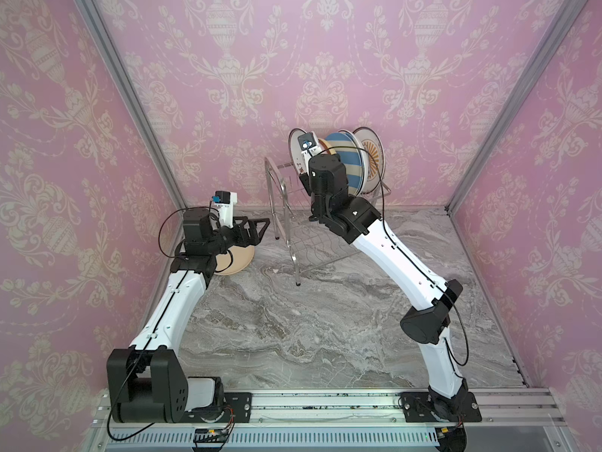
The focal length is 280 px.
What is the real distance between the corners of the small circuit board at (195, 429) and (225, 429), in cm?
7.9
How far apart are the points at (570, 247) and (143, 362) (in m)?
1.004
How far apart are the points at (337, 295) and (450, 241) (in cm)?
52.6
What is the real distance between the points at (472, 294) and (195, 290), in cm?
91.1
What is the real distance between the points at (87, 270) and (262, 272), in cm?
51.3
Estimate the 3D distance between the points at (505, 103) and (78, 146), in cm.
124.8
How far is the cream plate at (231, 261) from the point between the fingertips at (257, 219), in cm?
14.3
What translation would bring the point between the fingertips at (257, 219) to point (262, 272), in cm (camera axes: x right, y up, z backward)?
-2.0, -18.5, -23.4
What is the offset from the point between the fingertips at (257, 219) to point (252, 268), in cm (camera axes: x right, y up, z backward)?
-5.7, -17.0, -23.9
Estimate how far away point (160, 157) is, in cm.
104.5
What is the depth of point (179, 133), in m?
0.998
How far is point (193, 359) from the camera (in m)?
0.842
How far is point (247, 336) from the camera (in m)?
0.883
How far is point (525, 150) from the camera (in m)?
0.868
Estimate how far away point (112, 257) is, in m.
0.823
